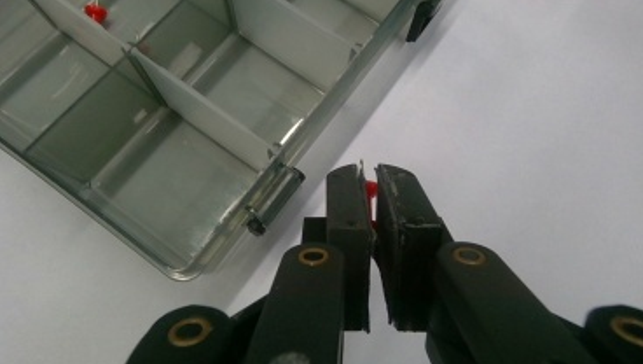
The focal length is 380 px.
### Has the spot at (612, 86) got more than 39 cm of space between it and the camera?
nope

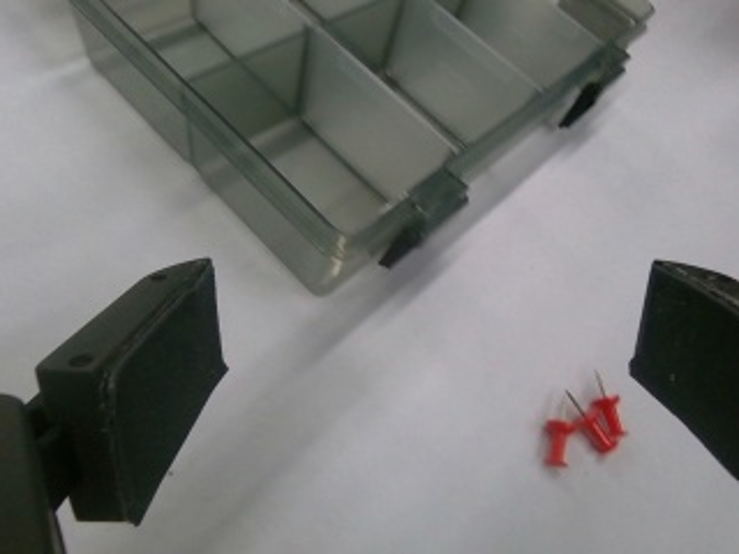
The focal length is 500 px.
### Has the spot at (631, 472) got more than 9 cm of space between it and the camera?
yep

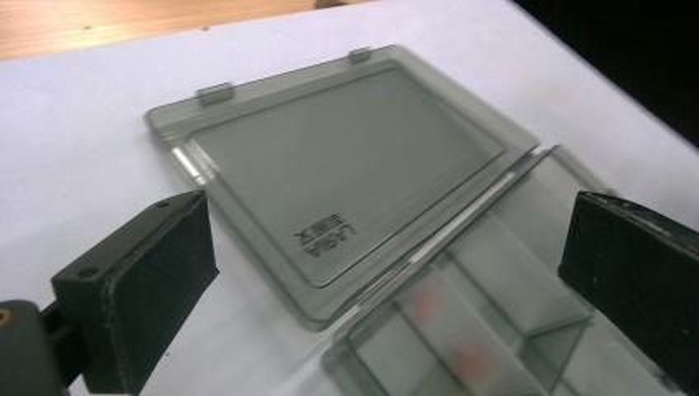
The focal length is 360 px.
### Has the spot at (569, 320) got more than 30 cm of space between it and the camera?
nope

